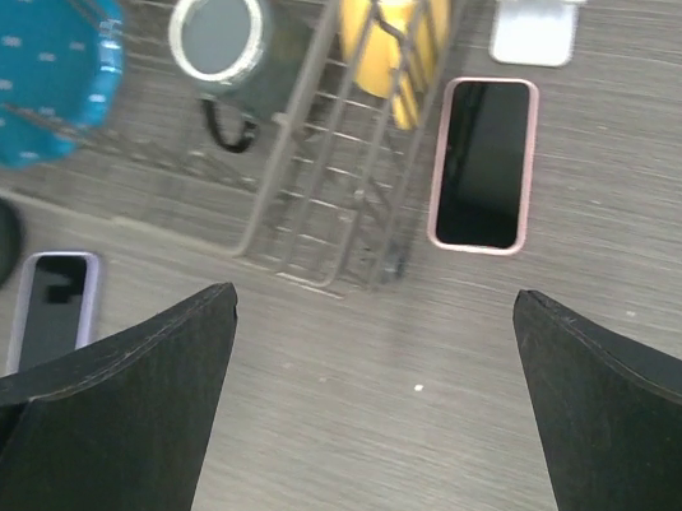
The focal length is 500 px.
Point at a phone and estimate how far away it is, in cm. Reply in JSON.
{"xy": [486, 143], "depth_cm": 41.8}
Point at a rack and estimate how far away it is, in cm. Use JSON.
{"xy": [177, 187], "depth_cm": 48.2}
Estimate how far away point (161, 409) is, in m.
0.101
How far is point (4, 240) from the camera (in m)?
0.494
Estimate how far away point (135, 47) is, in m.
0.521
